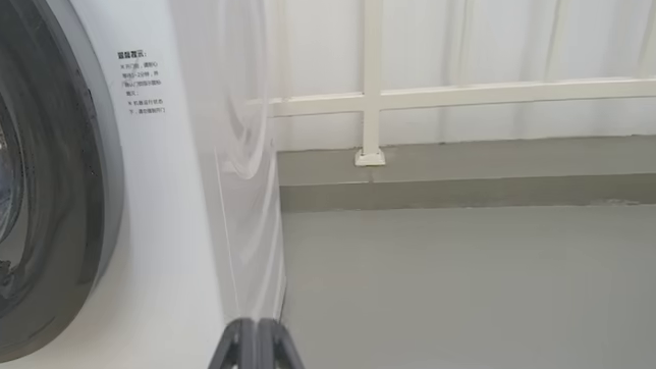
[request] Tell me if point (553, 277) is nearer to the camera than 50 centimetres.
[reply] no
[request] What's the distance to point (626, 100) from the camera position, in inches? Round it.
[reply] Point (626, 100) sits 51 inches from the camera.
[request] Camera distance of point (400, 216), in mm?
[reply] The depth of point (400, 216) is 1180 millimetres.
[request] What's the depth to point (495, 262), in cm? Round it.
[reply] From where the picture was taken, point (495, 262) is about 99 centimetres away.
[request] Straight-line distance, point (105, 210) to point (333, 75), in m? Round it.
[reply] As the crow flies, point (105, 210) to point (333, 75) is 0.87 metres.
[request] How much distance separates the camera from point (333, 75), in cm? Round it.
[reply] Point (333, 75) lies at roughly 117 centimetres from the camera.
